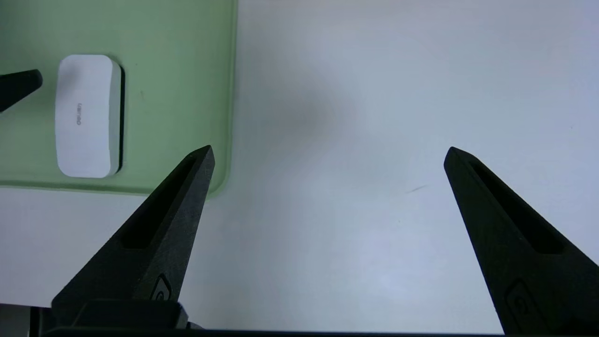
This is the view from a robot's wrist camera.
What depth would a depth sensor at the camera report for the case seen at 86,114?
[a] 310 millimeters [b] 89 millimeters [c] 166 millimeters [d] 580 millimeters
a
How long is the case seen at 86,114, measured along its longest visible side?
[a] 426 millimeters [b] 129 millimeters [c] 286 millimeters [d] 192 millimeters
b
